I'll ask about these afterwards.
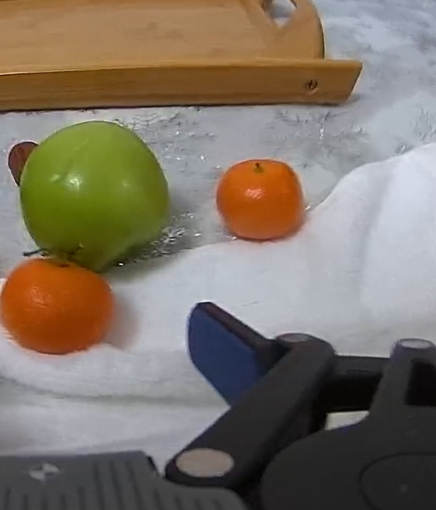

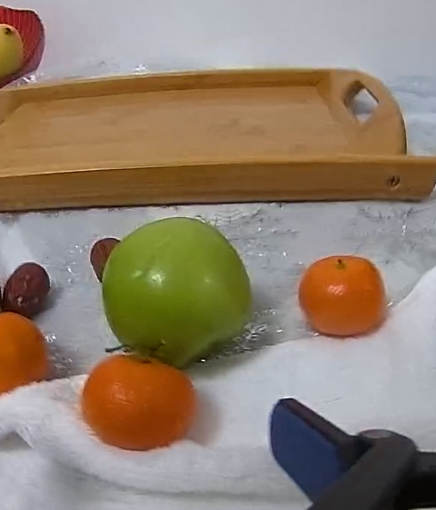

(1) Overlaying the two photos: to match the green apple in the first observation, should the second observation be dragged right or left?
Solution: left
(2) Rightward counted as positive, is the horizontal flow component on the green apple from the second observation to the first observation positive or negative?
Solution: negative
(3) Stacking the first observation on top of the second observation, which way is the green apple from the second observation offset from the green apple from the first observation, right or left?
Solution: right
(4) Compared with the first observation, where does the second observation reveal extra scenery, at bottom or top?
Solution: top
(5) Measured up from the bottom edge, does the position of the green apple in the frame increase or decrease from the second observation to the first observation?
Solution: increase
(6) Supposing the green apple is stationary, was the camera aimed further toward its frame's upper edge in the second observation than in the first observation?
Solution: yes
